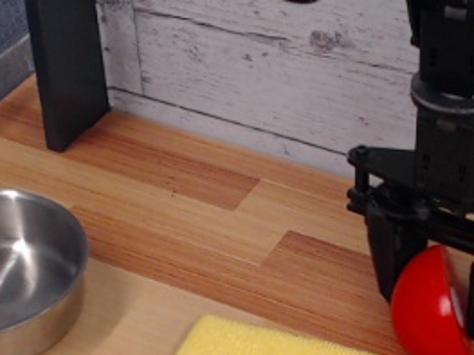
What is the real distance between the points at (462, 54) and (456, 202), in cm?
6.3
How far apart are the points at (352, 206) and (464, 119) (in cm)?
9.0
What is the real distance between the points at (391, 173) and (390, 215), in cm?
1.8
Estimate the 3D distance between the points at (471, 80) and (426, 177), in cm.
5.0
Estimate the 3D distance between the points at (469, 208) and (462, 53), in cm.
6.5
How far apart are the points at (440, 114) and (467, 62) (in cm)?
2.1
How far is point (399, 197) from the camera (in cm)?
47.0
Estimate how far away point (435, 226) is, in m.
0.466
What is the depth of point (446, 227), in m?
0.463
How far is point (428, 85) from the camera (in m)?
0.418
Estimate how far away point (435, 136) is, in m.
0.431
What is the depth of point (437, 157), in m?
0.436
